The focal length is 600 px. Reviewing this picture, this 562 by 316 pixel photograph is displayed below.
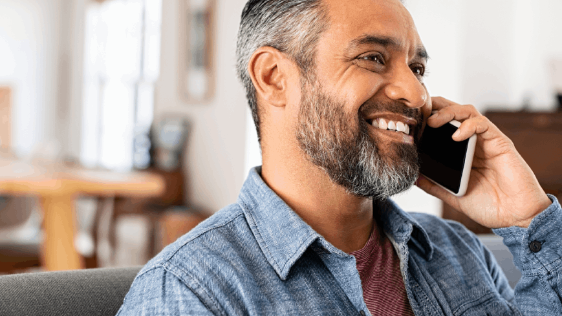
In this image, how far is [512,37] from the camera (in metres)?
4.04

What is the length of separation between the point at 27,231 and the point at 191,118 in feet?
5.80

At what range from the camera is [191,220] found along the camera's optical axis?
4.89 meters

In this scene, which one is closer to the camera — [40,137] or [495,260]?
[495,260]

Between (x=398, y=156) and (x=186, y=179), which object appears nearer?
(x=398, y=156)

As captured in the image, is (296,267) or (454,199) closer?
(296,267)

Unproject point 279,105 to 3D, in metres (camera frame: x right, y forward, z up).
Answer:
(0.00, 1.08, 0.09)

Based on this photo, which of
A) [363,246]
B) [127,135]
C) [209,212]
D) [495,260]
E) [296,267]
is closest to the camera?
[296,267]

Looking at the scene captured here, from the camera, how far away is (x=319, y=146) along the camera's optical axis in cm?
102

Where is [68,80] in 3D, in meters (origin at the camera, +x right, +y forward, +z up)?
(-2.69, 7.48, 0.98)

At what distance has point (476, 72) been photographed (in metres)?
3.95

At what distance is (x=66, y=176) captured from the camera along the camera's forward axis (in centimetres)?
262

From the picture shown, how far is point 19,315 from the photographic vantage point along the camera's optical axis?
2.75 ft

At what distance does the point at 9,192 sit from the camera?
2.45 metres

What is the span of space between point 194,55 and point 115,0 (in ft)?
6.07

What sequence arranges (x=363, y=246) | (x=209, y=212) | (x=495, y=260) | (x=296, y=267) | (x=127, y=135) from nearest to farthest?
(x=296, y=267), (x=363, y=246), (x=495, y=260), (x=209, y=212), (x=127, y=135)

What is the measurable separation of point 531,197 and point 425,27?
2912mm

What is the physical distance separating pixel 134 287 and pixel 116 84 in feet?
20.3

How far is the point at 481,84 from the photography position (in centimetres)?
396

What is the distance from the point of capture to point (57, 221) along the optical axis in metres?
2.60

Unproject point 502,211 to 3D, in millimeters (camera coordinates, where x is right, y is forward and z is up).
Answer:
(413, 1146, -100)

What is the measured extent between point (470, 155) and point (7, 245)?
2.23m

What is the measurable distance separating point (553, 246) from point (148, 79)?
564 cm
